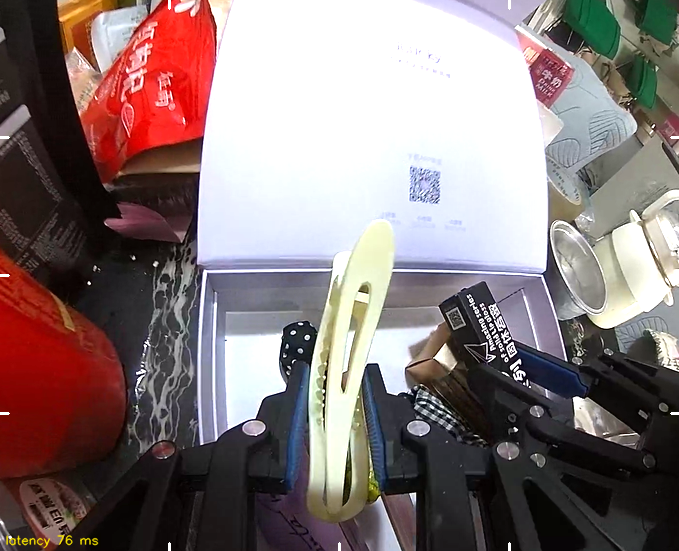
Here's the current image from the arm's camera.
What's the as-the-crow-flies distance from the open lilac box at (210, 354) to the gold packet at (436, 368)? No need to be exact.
My estimate is 12 centimetres.
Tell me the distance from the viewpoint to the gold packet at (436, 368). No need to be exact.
That's 16 centimetres.
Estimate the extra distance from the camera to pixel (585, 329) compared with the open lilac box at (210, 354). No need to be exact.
My estimate is 13 centimetres.
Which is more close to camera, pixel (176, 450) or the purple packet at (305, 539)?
It looks like pixel (176, 450) is nearer.
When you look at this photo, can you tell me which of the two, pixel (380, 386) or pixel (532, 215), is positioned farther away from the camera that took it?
Pixel (532, 215) is deeper.
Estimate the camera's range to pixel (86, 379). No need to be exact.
Somewhere near 10 centimetres.
